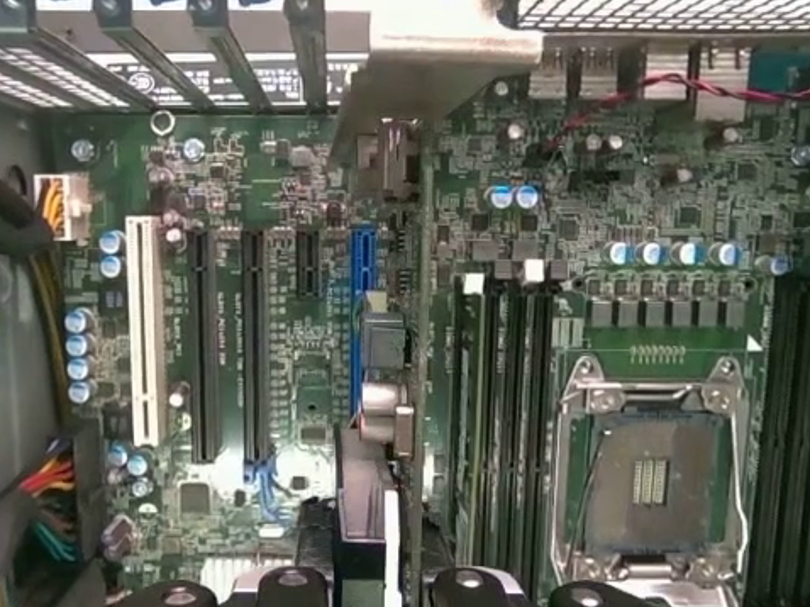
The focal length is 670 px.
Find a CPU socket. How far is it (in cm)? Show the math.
Pixel: (648, 519)
Edges: (553, 484), (741, 484)
Size in pixels = 741 - 553 = 188 px
Physical size ≈ 7.6 cm
Distance = focal length · physical size / size in pixels = 670 · 7.6 / 188 = 27.1 cm
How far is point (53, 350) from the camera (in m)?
0.254
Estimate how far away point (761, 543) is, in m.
0.266
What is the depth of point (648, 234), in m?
0.252
